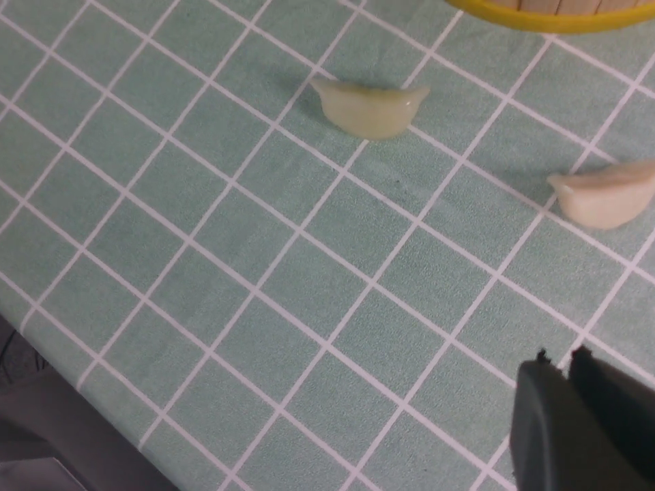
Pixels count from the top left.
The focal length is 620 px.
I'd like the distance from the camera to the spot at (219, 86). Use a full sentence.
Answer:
The camera depth at the spot at (219, 86) is 36.1 centimeters.
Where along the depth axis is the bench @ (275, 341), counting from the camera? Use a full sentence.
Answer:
The distance between the camera and the bench @ (275, 341) comes out to 32.6 centimeters.
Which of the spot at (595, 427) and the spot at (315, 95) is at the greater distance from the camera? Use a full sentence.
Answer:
From the camera's viewpoint, the farther of the spot at (595, 427) and the spot at (315, 95) is the spot at (315, 95).
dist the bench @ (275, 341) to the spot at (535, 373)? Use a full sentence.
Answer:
Measured point to point, the bench @ (275, 341) and the spot at (535, 373) are 23.3 centimeters apart.
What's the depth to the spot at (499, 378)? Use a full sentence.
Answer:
The camera is separated from the spot at (499, 378) by 30.5 centimeters.
